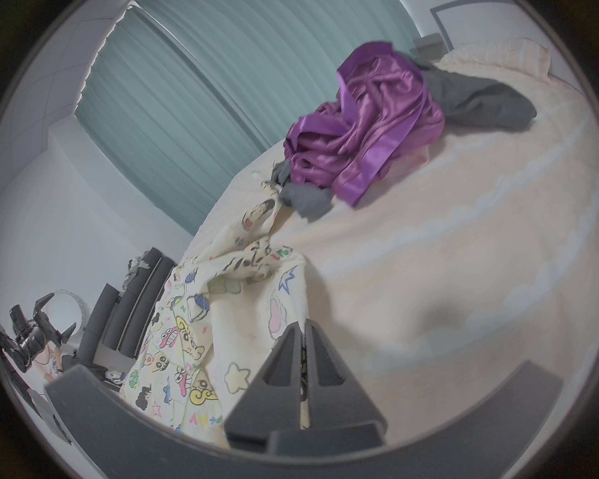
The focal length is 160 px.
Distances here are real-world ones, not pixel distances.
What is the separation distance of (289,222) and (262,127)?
1359mm

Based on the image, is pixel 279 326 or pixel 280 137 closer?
pixel 279 326

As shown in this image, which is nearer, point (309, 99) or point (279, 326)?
point (279, 326)

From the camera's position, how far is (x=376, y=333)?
0.086 m

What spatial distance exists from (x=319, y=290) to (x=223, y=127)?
5.289ft

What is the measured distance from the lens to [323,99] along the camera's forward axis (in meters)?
1.032

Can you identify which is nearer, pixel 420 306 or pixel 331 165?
pixel 420 306

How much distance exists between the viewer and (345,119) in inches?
7.72

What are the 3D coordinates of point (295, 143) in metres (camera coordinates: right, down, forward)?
(-0.005, -0.123, 0.187)

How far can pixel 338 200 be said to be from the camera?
0.613 ft

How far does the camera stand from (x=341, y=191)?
17.0 cm

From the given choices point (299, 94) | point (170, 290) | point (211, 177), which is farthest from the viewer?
point (211, 177)

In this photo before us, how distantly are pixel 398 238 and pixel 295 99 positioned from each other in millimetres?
1443

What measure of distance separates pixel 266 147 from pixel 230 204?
3.303 feet

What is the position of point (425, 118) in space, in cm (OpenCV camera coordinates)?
(12.6, -12.1, 11.1)

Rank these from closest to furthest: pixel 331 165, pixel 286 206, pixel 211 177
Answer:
pixel 331 165, pixel 286 206, pixel 211 177

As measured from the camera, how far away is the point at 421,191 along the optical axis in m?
0.126

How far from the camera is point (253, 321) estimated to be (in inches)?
4.81

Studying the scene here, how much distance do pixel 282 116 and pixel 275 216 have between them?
134.3 centimetres

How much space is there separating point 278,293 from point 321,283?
3.7cm

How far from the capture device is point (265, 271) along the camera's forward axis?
14.3 cm

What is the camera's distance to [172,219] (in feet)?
5.938

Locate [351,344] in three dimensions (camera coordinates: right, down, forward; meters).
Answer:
(0.033, 0.067, 0.090)
